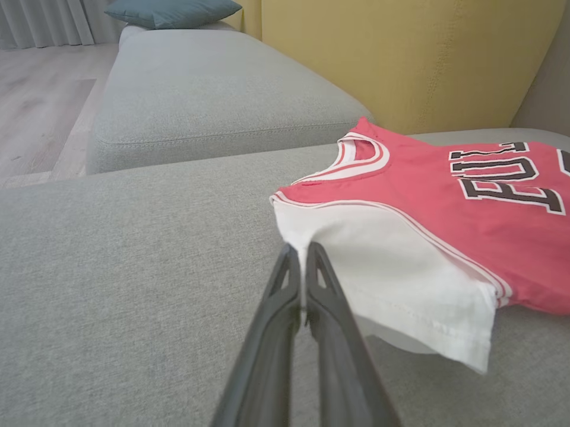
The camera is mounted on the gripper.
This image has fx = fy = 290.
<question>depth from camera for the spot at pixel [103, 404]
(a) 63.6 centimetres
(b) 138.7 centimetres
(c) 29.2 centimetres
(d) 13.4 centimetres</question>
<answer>(d)</answer>
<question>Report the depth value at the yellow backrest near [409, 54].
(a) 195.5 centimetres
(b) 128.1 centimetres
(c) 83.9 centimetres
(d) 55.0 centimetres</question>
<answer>(d)</answer>
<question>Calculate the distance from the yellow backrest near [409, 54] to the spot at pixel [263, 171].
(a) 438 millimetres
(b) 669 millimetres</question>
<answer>(a)</answer>
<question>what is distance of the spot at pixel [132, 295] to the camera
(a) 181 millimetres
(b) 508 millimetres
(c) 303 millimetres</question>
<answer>(a)</answer>
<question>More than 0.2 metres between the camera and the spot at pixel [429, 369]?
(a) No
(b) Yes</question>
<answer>(a)</answer>
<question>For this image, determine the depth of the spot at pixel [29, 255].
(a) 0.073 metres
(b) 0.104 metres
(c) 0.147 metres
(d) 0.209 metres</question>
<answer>(d)</answer>
